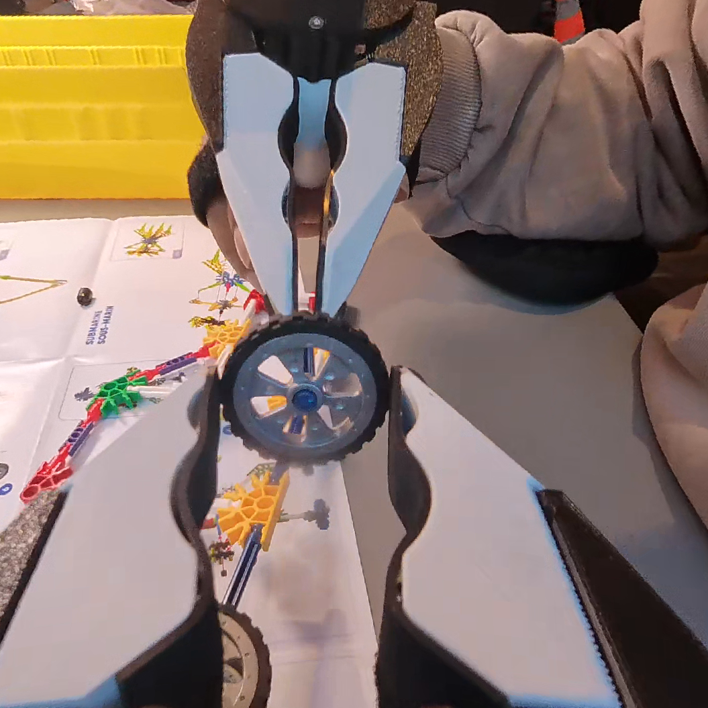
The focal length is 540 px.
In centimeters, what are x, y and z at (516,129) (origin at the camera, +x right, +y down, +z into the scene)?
(9.2, -12.5, 35.0)

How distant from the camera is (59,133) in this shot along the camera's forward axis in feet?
1.463

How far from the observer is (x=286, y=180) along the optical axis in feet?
0.614

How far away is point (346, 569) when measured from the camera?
8.11 inches

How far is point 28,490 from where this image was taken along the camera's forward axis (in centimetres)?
21.8

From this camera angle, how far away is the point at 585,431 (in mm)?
278

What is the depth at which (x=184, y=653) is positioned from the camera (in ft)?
0.203

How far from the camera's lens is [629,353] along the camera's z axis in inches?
13.07

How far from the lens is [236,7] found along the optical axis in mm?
209

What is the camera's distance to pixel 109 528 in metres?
0.079
